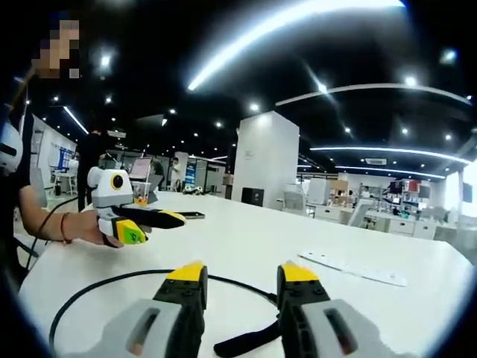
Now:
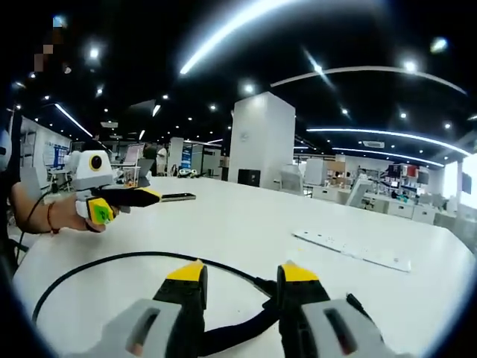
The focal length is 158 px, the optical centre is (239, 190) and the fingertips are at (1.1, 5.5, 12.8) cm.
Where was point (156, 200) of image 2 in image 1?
[181, 224]
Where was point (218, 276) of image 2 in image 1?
[227, 290]
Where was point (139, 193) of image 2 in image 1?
[163, 216]
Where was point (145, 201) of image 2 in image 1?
[169, 223]
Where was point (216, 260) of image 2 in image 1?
[223, 276]
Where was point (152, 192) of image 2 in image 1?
[176, 216]
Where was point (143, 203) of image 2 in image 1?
[167, 225]
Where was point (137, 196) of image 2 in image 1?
[161, 219]
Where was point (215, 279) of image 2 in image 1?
[223, 293]
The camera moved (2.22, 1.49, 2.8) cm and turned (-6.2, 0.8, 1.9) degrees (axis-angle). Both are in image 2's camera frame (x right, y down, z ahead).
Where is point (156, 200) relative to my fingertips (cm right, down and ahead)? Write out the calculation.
In image 1: (181, 224)
Lens distortion: too large to triangulate
Depth ≈ 19.4 cm
Right of the camera ≈ -11.3 cm
Down from the camera ≈ 1.3 cm
From the fingertips = (right, down, depth) - fingertips = (-11.3, 1.3, 19.4) - (1.1, 5.5, 12.8) = (-12.4, -4.2, 6.6) cm
Between the fingers? no
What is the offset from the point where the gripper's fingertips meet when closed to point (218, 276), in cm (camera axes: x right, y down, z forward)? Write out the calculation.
In image 1: (227, 290)
Lens distortion: too large to triangulate
Depth ≈ 18.4 cm
Right of the camera ≈ -2.8 cm
Down from the camera ≈ 11.2 cm
From the fingertips = (right, down, depth) - fingertips = (-2.8, 11.2, 18.4) - (1.1, 5.5, 12.8) = (-3.9, 5.7, 5.6) cm
Between the fingers? no
